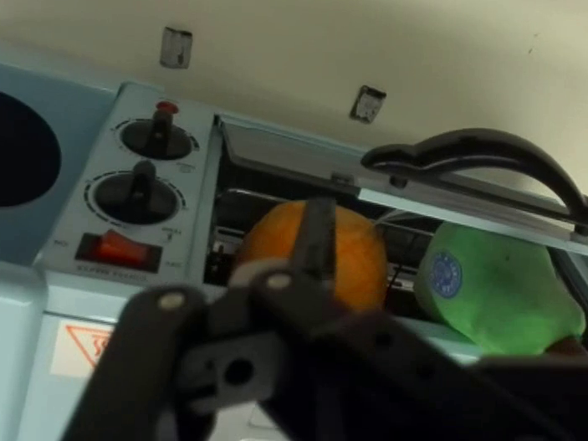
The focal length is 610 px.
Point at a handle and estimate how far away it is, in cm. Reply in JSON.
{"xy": [466, 149], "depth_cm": 27.6}
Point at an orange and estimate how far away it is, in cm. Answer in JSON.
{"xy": [269, 238], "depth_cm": 31.6}
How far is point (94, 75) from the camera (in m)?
0.38
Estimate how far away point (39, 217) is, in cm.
39.7
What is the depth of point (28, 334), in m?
0.23
